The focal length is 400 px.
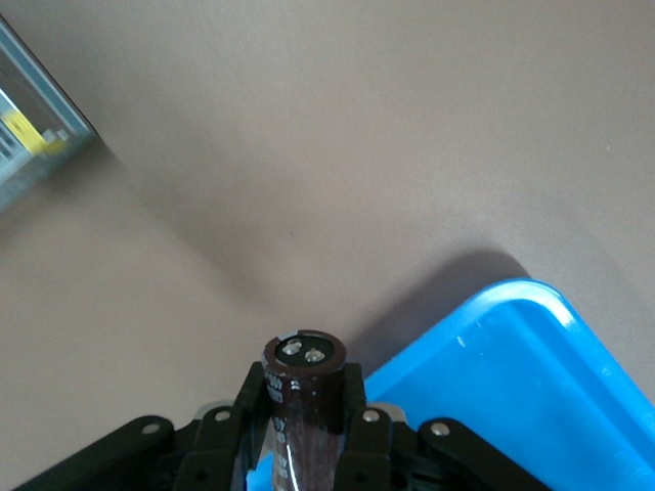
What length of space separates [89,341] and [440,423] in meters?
0.25

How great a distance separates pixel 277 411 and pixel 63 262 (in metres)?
0.20

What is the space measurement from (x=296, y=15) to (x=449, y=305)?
0.20 m

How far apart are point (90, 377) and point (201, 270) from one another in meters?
0.12

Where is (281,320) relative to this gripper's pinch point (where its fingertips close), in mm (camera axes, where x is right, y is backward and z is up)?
(-22, -100, 15)

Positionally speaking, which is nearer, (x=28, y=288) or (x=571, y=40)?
(x=571, y=40)

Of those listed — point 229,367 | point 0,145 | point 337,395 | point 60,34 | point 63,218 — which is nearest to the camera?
point 337,395

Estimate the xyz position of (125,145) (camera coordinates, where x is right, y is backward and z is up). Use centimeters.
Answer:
(-12.1, -23.1, 6.1)

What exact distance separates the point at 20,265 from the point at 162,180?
112 millimetres

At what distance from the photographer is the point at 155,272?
0.835ft

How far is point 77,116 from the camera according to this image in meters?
0.22

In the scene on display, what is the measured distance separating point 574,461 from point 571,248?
0.17 meters

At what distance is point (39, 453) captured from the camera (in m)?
0.30

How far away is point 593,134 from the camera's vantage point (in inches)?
9.06

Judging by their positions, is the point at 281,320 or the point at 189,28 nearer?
the point at 189,28

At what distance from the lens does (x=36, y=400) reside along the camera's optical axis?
0.926 feet

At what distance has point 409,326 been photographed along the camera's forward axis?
0.27m

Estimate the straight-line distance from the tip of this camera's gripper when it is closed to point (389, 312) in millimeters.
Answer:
112

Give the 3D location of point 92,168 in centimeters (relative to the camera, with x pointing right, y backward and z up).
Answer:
(-14.2, -23.5, 4.9)

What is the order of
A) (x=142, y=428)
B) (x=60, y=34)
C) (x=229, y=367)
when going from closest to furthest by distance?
(x=142, y=428) < (x=60, y=34) < (x=229, y=367)

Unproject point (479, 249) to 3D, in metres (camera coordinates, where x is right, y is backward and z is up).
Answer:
(0.094, -0.250, 0.000)

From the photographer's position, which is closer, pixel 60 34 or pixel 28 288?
pixel 60 34

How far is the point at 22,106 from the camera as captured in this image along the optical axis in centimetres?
19.4

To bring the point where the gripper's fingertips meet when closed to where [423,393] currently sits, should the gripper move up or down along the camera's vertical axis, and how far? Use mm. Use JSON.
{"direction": "down", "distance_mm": 39}

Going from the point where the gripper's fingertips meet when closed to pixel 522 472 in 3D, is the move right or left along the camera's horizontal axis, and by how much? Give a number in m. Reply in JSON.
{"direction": "right", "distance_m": 0.056}

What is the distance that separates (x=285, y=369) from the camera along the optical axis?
0.13 m

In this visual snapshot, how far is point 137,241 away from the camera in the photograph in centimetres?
24.8
